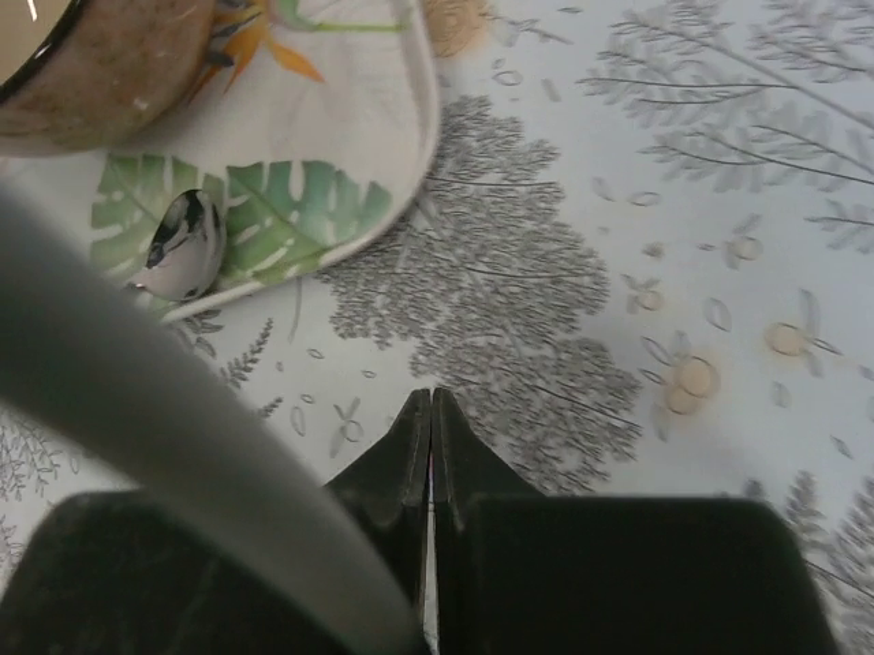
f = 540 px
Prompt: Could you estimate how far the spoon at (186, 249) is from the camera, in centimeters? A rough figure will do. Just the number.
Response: 18

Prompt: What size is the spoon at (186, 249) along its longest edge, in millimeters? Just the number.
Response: 37

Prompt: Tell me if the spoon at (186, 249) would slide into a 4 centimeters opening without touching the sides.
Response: Yes

